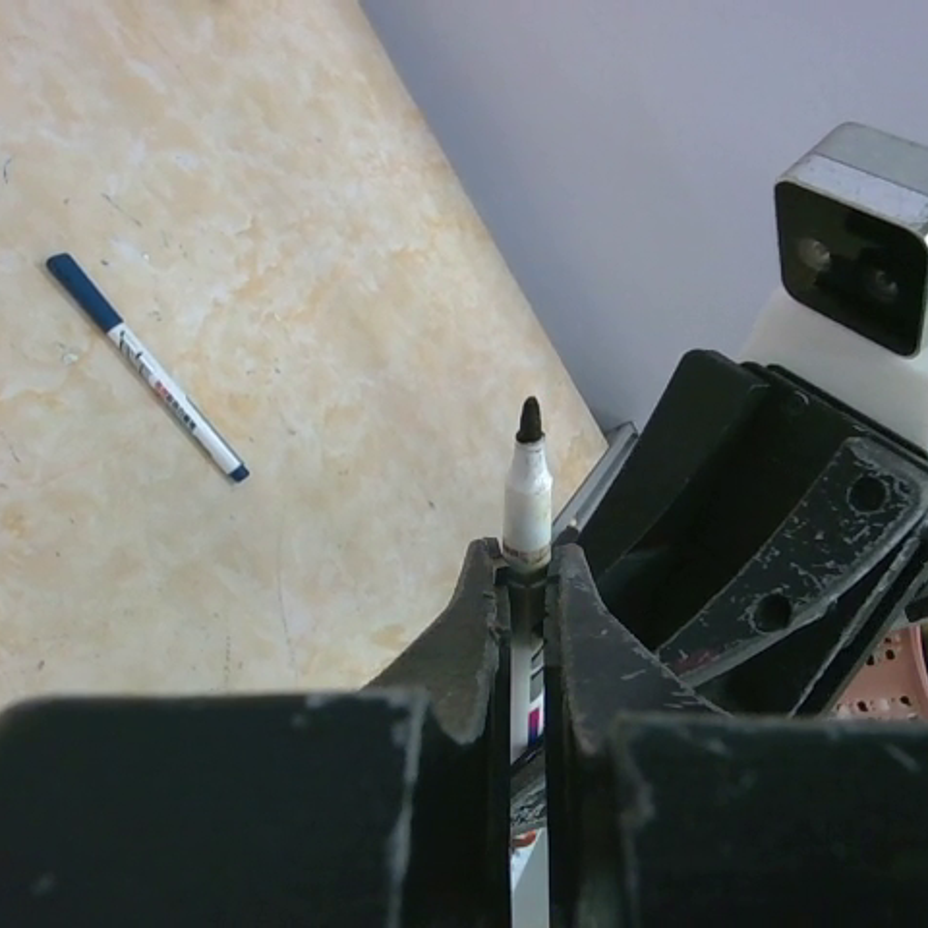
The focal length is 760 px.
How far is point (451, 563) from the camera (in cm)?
53.2
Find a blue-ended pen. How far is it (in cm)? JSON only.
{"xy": [62, 265], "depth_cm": 36.6}
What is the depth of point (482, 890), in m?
0.065
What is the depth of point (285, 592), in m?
0.415
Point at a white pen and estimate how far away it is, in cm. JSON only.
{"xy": [526, 493], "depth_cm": 12.0}
